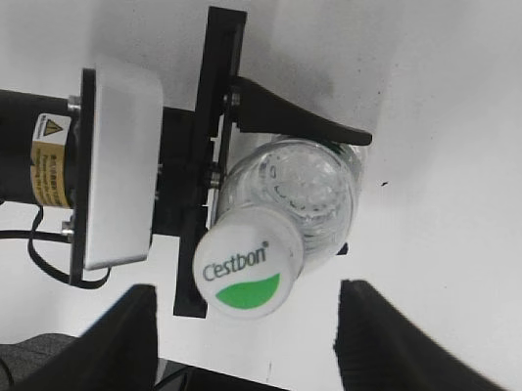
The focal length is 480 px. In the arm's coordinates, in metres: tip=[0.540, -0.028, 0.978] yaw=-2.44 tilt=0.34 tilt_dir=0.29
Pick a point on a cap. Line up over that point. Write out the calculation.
Cap: at (243, 270)
Spot straight below the gripper: (270, 282)
Gap right in the picture ≈ -0.008 m
Gap up in the picture ≈ 0.003 m
Picture right, in the arm's axes = (cos(yaw), sin(yaw)) = (cos(-2.44), sin(-2.44)) = (-0.764, -0.645)
Picture up, in the arm's axes = (-sin(yaw), cos(yaw)) = (0.645, -0.764)
Move = gap right × picture right + gap up × picture up = -0.008 × (-0.764, -0.645) + 0.003 × (0.645, -0.764) = (0.008, 0.003) m
Goal = tip + move = (0.540, -0.028) + (0.008, 0.003) = (0.548, -0.025) m
Distance to move = √(0.008² + 0.003²) = 0.009 m
Lined up before the move (within 0.02 m)? 0.009 < 0.02, so yes
